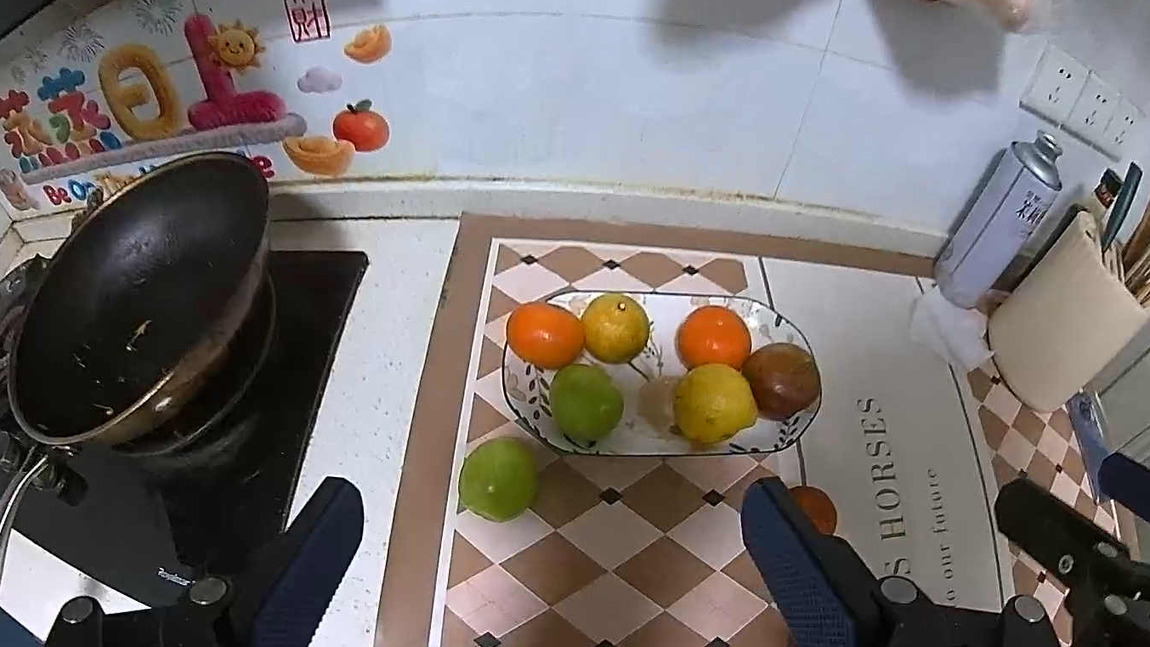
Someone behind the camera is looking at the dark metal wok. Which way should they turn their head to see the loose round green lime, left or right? right
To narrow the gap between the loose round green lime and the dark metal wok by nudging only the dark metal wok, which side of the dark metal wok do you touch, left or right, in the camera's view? left
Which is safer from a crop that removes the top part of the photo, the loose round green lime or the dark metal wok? the loose round green lime
